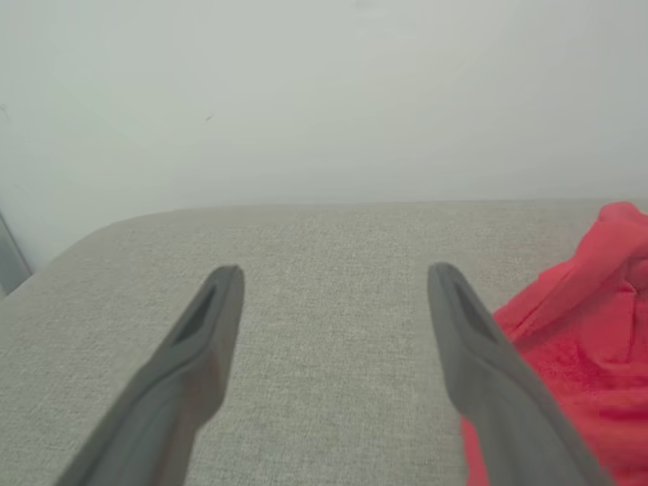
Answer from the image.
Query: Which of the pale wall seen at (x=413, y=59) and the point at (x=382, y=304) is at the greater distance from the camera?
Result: The pale wall seen at (x=413, y=59)
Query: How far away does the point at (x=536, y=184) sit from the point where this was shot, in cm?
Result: 56.5 cm
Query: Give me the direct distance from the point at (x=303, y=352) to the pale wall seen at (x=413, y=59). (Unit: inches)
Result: 15.3 in
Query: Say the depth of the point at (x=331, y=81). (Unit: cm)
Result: 55.7 cm
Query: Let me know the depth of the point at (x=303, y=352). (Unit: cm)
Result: 27.1 cm
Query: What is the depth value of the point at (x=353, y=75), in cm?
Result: 54.8 cm
